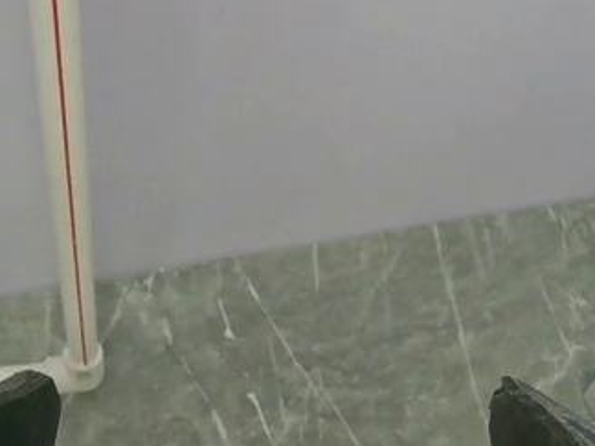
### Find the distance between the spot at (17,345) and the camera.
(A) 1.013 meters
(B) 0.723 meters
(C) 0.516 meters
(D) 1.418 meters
B

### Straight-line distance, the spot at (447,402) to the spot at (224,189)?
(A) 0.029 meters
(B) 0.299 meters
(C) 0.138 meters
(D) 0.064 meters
B

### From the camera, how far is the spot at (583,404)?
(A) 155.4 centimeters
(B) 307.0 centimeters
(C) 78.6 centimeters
C

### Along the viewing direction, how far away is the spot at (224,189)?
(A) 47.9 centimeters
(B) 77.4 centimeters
B

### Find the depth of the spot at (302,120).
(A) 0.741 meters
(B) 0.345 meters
A

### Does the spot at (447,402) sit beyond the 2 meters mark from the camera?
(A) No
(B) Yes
A

